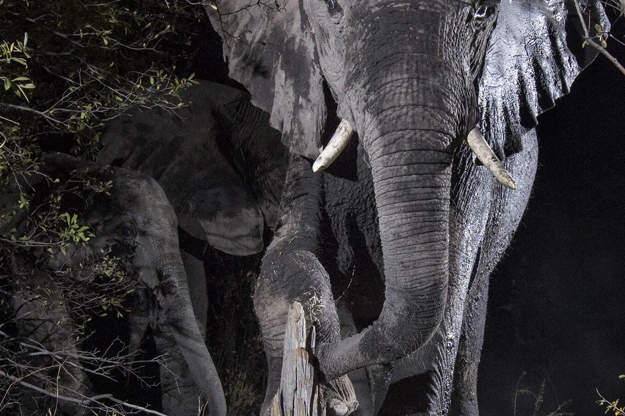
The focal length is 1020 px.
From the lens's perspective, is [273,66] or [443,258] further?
[273,66]

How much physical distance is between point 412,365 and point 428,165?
111 centimetres

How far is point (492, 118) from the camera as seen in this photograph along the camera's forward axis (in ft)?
18.5

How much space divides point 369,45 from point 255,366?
5420 millimetres

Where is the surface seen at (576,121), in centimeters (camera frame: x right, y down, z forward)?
(315, -103, 1231)

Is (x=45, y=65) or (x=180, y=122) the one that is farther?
(x=180, y=122)

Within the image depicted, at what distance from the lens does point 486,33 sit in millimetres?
5517

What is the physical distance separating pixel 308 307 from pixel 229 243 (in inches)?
153

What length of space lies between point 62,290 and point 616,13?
499cm

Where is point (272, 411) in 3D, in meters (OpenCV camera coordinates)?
(-0.18, 0.91, 4.56)

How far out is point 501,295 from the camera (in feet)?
38.8

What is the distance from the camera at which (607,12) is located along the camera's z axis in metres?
8.53

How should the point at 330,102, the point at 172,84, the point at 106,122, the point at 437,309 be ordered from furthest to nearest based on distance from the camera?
the point at 106,122 > the point at 172,84 > the point at 330,102 > the point at 437,309

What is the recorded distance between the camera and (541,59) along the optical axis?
19.6 feet

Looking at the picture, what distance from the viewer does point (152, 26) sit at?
8.02 m

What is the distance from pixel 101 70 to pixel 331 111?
1671 millimetres

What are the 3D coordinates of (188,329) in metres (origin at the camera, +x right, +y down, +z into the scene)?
(-0.96, 0.94, 7.89)

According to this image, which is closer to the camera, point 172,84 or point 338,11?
point 338,11

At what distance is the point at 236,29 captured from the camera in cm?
665

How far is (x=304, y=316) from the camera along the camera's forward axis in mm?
4563

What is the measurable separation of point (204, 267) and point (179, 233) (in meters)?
0.46

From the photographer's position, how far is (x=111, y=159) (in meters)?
9.23

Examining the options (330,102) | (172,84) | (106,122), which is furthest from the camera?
(106,122)
